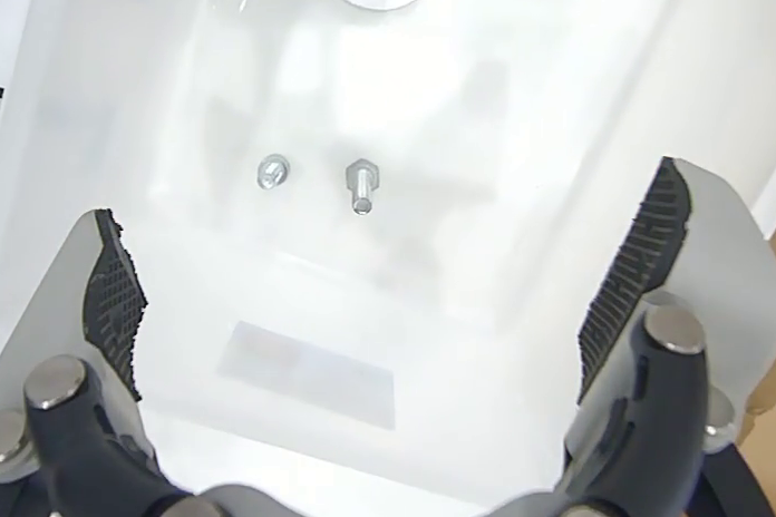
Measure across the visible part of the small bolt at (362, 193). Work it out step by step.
True size ≈ 2.3 cm
Edge pixels: (362, 158), (362, 214)
Size in pixels = 214 − 158 = 56 px
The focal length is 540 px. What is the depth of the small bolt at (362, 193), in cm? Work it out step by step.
Depth = focal length × true size / size in pixels = 540 × 2.3 / 56 = 22.2 cm
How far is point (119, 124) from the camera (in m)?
0.216
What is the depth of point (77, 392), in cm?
7.5
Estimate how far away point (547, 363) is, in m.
0.267
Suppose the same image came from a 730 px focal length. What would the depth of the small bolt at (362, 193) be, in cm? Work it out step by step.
Depth = focal length × true size / size in pixels = 730 × 2.3 / 56 = 30.0 cm
